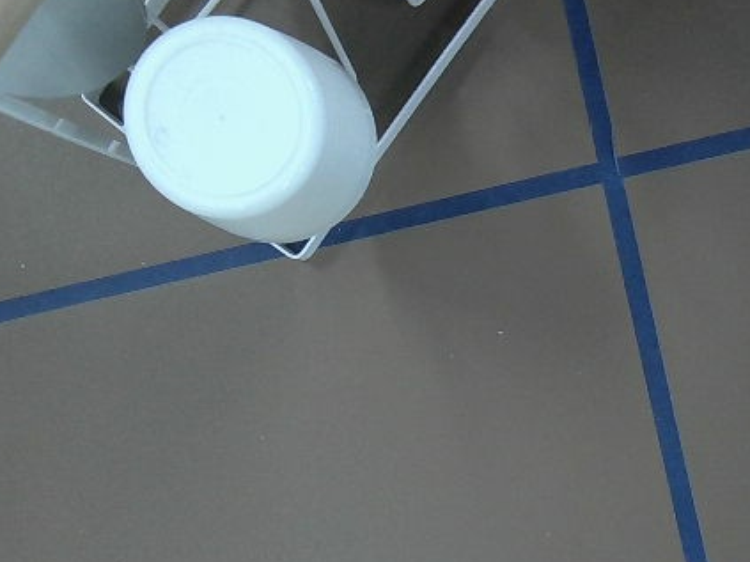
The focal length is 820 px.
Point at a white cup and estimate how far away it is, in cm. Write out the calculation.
Location: (247, 126)
Edge pixels: (133, 71), (366, 187)
Size in the image = sqrt((366 - 133)^2 + (187 - 71)^2) = 260 px
Actual size ≈ 7.6 cm
Distance from the camera = focal length * actual size / size in the image = 820 * 7.6 / 260 = 24.0 cm
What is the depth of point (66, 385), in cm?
40.3
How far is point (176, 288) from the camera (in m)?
0.398
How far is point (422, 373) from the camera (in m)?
0.393
